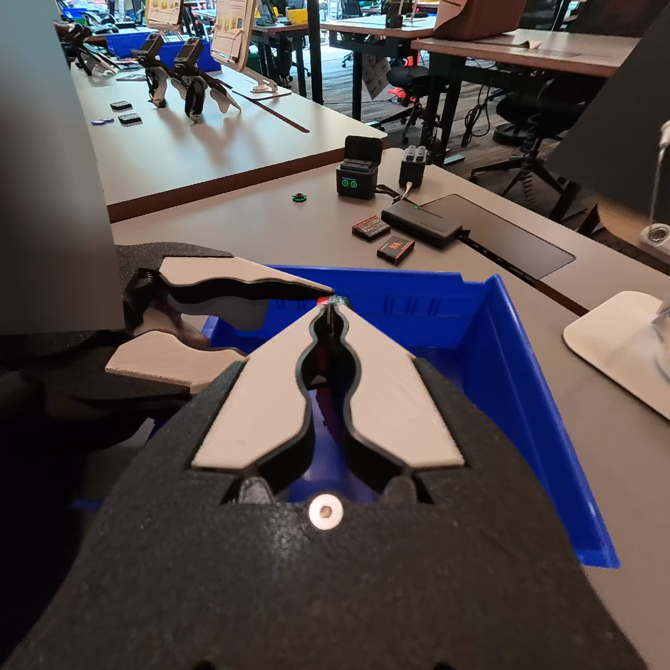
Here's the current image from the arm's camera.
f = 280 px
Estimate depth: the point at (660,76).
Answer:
It's about 23.4 centimetres away.
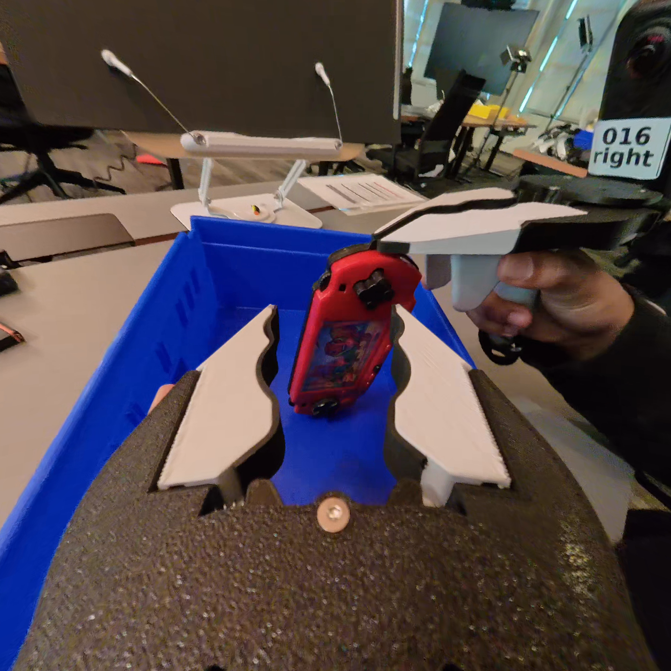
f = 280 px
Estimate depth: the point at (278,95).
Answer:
It's about 35.5 centimetres away.
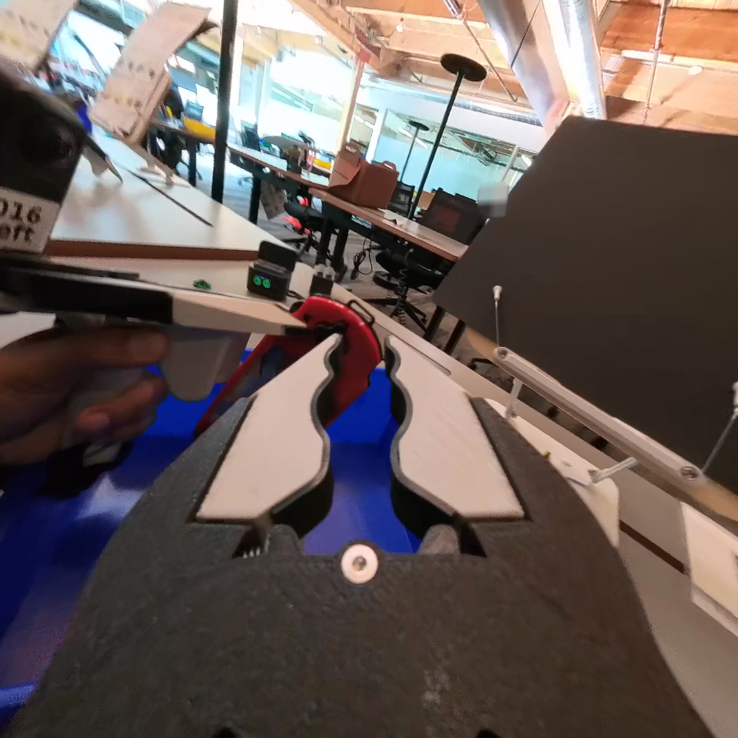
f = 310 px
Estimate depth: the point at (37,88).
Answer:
It's about 14.4 centimetres away.
